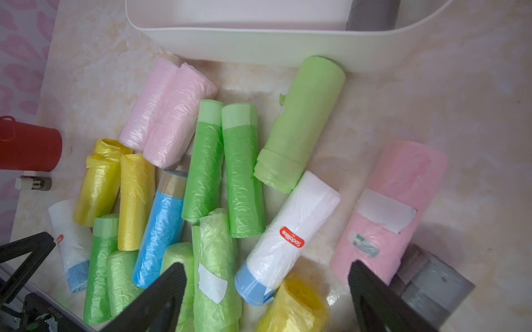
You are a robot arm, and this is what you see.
1. in this photo, which way does the yellow roll at x=137, y=189 have to slide to end up at the shallow cream-white plastic storage box at x=270, y=32: right or left? Return JSON.
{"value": "right"}
2. Hey, if I nudge the gripper 100mm forward, are the fingertips going to end up short of the pink roll at x=405, y=180? Return JSON.
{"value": false}
3. Looking through the camera, how would the yellow roll at x=137, y=189 have to move, left/right, up/down and forward/back, to end up at the pink roll at x=405, y=180? Report lengths in millimeters. Count right and up and forward as positive. Return JSON.
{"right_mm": 295, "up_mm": 20, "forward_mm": -110}
4. Destination is the yellow roll at x=137, y=189. Moving the shallow cream-white plastic storage box at x=270, y=32 there: closer to the camera or farther from the camera? Return JSON.
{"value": "farther"}
5. Picture-wise, does getting the pink roll at x=405, y=180 to the shallow cream-white plastic storage box at x=270, y=32 require moving it down or up? Return JSON.
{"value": "up"}
